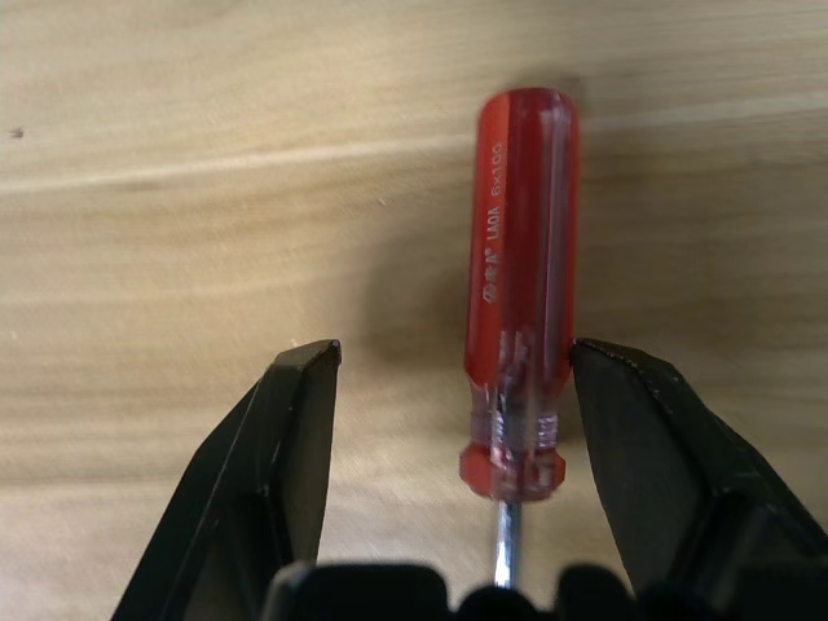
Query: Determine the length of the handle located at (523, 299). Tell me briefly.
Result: That's around 8.5 cm.
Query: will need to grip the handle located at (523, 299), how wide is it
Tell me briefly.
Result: Around 2.2 cm, I'd say.
